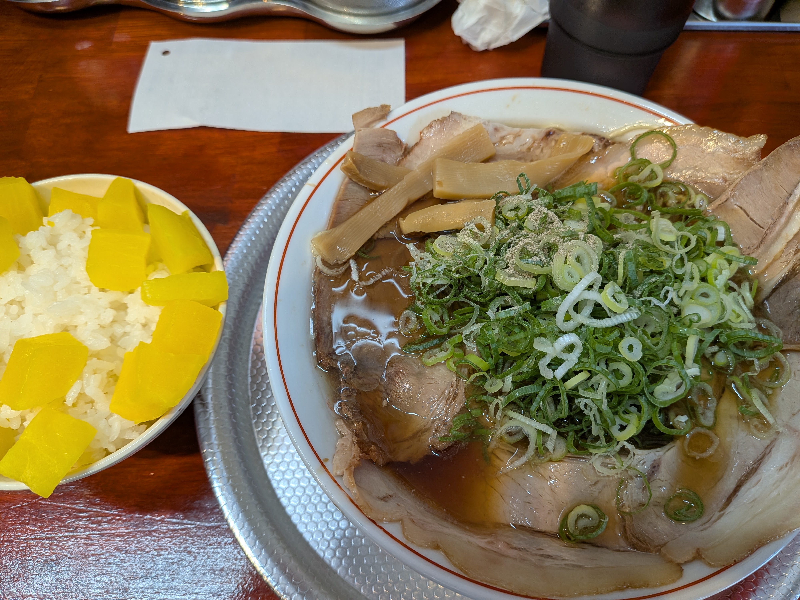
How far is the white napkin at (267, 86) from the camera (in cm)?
34.4
